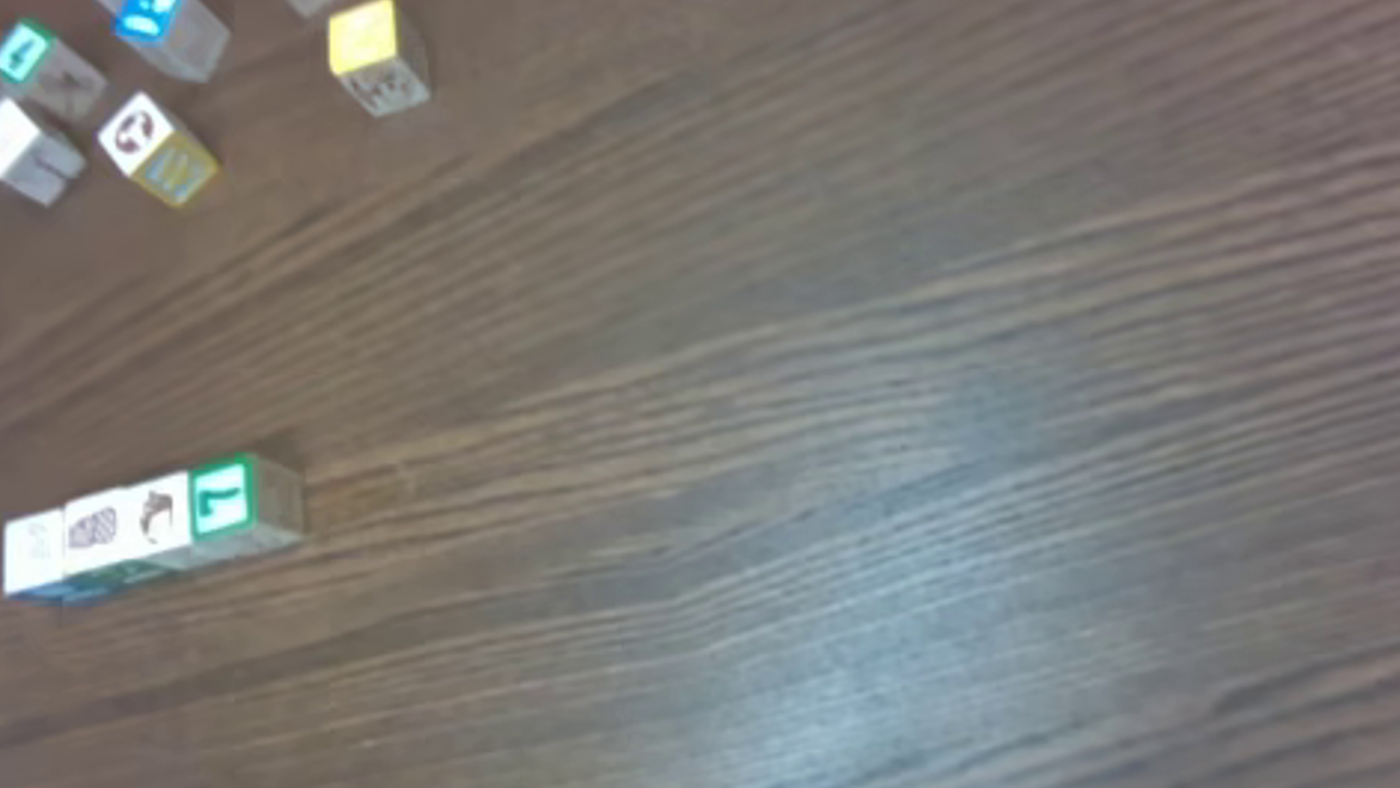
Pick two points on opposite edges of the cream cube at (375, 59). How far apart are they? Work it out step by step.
Actual size ~ 4.1 cm
Opposite edges: (332, 74), (423, 44)
Size in pixels = sqrt((423 - 332)**2 + (74 - 44)**2) = 96 px
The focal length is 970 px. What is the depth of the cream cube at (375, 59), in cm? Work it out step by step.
Distance = focal length * actual size / size in pixels = 970 * 4.1 / 96 = 41.4 cm
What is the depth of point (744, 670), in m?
0.34
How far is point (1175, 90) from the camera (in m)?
0.34
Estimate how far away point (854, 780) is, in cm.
31.8
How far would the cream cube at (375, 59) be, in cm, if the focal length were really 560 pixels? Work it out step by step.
Distance = focal length * actual size / size in pixels = 560 * 4.1 / 96 = 23.9 cm
